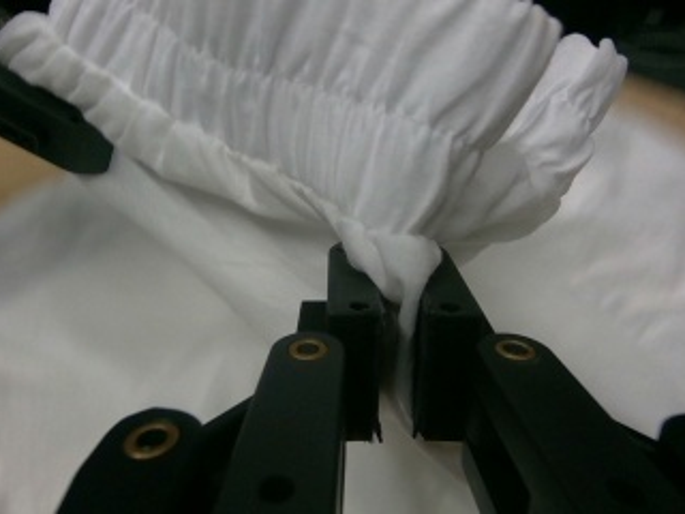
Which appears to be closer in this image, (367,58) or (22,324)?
(367,58)

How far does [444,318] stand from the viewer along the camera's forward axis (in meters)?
0.075

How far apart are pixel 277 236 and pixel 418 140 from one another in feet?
0.178

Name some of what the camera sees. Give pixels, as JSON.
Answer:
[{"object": "ruffled band", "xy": [313, 118]}]

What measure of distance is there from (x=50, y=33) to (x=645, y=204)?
329 mm

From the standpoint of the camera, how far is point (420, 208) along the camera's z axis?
0.295ft

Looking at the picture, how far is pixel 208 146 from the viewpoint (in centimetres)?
12.2

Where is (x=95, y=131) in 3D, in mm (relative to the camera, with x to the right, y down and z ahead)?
(-76, -38, 141)

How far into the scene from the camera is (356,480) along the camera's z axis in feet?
0.644

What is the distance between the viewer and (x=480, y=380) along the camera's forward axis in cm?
7.0

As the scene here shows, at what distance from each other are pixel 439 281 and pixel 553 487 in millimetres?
42

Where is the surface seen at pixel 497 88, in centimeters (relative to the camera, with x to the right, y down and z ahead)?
(2.8, -3.0, 8.3)

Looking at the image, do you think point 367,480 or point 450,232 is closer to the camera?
point 450,232

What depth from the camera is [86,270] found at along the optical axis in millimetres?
275

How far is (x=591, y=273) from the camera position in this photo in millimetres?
265

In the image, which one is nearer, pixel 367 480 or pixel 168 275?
pixel 367 480

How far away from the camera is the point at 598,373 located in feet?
0.740

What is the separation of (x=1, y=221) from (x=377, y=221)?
31.8cm
